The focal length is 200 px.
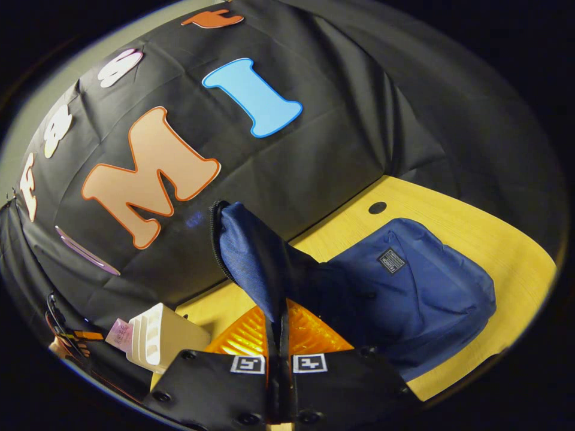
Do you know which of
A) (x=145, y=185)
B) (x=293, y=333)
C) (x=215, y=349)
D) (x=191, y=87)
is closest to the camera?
(x=215, y=349)

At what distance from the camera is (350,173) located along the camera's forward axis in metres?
0.36

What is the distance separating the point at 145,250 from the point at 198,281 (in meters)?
0.16

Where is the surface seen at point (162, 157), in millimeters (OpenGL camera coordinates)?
(-217, 119, -270)

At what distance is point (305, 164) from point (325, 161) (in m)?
0.04

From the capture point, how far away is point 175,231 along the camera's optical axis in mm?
342

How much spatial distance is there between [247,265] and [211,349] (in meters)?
0.06

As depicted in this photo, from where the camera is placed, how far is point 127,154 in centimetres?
24.6

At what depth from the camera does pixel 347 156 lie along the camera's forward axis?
34.3 centimetres

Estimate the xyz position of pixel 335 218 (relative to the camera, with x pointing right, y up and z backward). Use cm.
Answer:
(10.2, -0.6, -39.7)

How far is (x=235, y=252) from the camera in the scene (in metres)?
0.11

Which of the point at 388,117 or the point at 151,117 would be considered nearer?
the point at 151,117

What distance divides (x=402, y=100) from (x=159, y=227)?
59.2cm

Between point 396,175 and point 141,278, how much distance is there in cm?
71.7

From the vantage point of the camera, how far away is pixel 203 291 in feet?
1.50

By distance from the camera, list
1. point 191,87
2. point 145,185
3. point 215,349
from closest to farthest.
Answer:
point 215,349
point 191,87
point 145,185

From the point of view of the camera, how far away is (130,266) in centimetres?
35.6

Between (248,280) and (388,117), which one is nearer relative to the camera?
(248,280)

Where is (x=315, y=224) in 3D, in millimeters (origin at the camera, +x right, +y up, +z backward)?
(61, -23, -415)

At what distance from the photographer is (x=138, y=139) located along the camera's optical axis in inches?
9.50

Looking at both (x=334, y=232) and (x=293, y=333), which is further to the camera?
(x=334, y=232)

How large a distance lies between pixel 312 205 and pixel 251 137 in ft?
0.62

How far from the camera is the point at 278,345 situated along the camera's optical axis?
78mm
